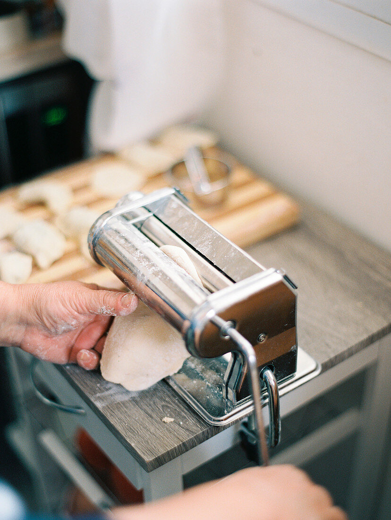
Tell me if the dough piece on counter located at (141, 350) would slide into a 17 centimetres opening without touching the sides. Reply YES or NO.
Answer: YES
